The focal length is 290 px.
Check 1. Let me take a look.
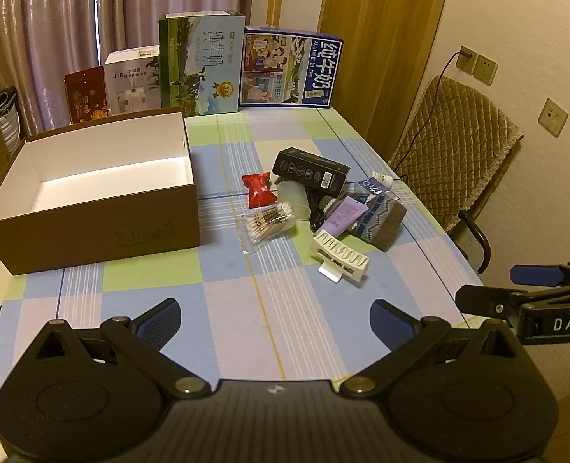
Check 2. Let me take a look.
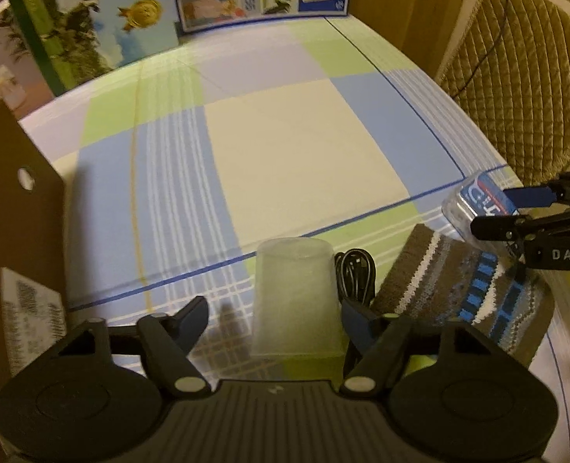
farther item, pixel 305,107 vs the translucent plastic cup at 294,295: pixel 305,107
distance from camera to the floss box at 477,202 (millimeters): 190
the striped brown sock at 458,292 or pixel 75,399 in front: pixel 75,399
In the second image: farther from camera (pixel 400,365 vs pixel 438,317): pixel 438,317
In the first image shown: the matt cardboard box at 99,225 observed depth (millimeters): 318
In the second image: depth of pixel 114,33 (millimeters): 266
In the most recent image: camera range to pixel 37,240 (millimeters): 155
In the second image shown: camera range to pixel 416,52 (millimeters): 657
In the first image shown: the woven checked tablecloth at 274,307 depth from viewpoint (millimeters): 368
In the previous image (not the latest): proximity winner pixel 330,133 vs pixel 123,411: pixel 123,411
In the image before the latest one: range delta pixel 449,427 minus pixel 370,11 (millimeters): -676
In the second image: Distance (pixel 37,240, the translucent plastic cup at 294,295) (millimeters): 192
